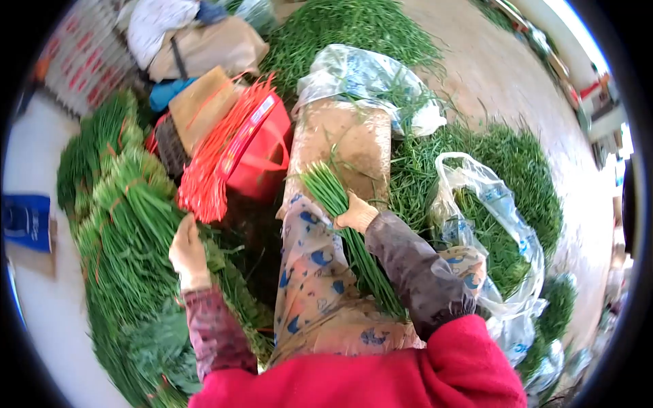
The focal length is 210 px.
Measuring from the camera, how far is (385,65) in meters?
0.744

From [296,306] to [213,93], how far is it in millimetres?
832

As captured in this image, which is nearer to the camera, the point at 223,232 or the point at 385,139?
the point at 385,139

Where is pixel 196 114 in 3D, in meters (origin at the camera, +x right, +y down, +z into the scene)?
(-0.505, -0.371, 0.675)

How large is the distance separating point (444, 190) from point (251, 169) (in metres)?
0.565

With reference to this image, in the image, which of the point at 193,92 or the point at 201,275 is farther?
the point at 193,92

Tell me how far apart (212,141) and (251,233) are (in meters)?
0.476

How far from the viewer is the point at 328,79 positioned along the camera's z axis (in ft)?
2.168

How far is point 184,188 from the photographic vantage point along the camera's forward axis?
474 millimetres

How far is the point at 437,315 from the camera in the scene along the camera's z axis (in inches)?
9.26

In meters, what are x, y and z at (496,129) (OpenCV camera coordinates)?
(1.140, -0.497, 0.919)

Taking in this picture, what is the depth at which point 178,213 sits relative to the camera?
512 mm

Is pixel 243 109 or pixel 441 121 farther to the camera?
pixel 441 121

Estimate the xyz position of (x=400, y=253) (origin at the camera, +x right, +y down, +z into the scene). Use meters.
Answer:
(0.140, 0.083, 0.340)

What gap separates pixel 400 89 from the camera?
2.538 ft

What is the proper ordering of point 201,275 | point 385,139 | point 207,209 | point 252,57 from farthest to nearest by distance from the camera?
point 252,57 > point 385,139 > point 207,209 > point 201,275

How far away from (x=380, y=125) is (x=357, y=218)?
0.400 m

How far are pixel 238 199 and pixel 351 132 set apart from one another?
60.7 cm

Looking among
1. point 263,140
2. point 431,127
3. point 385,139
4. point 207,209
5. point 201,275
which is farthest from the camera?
point 431,127

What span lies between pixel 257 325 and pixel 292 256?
312mm

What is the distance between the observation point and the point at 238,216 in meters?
0.918

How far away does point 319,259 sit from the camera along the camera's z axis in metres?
0.472

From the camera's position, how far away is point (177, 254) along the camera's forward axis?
0.308m
